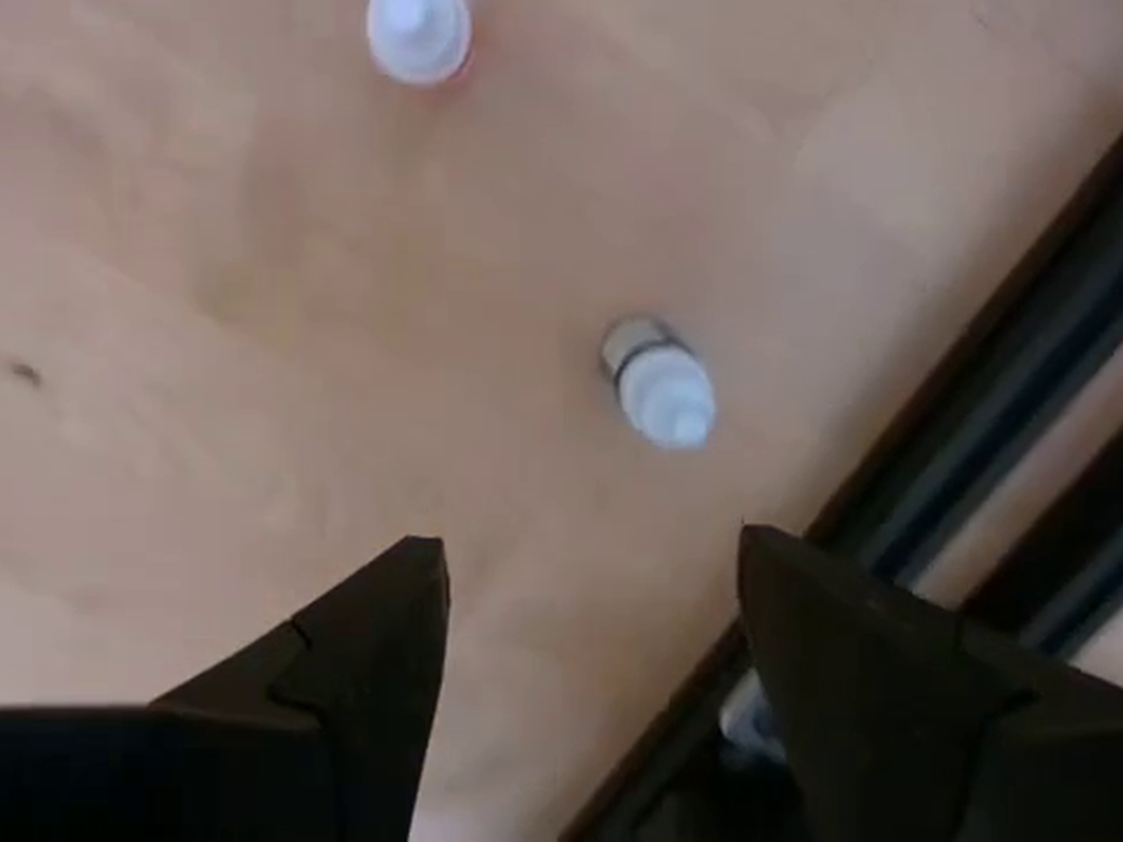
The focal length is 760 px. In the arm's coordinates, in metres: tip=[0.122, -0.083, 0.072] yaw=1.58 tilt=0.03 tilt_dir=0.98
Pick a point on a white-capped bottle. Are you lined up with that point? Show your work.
White-capped bottle: at (656, 384)
Going straight down, the gripper lands at: (558, 376)
Error right in the picture: about 0.017 m
Error up in the picture: about 0.009 m
Picture right, in the arm's axes = (cos(yaw), sin(yaw)) = (cos(1.58), sin(1.58)) = (-0.009, 1.000)
Picture up, in the arm's axes = (-sin(yaw), cos(yaw)) = (-1.000, -0.009)
Move = error right * picture right + error up * picture up = 0.017 * (-0.009, 1.000) + 0.009 * (-1.000, -0.009) = (-0.009, 0.017) m
New position = tip + move = (0.122, -0.083) + (-0.009, 0.017) = (0.113, -0.066) m
Length of the move = sqrt((-0.009)^2 + 0.017^2) = 0.019 m
Lined up (within 0.02 m)? 0.019 < 0.02, so yes
